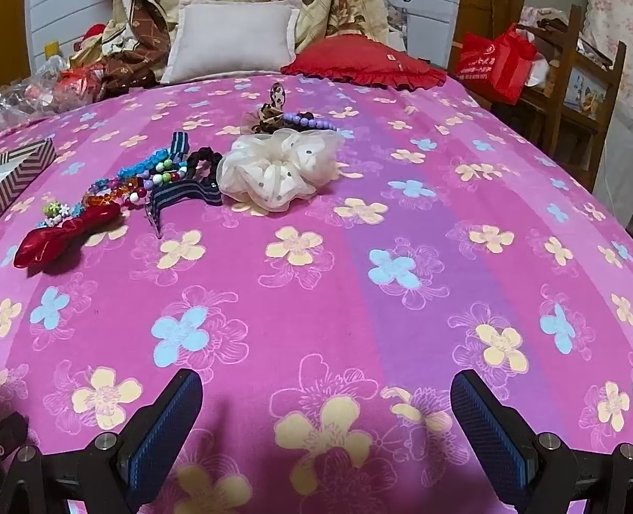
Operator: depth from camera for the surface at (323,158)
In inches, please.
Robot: 10.2 inches
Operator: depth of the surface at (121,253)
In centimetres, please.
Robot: 21.7 centimetres
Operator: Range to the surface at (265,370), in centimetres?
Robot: 15.8 centimetres
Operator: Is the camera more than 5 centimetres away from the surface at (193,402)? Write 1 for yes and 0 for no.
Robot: 1
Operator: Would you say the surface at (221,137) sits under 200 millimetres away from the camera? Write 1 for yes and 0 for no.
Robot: 0
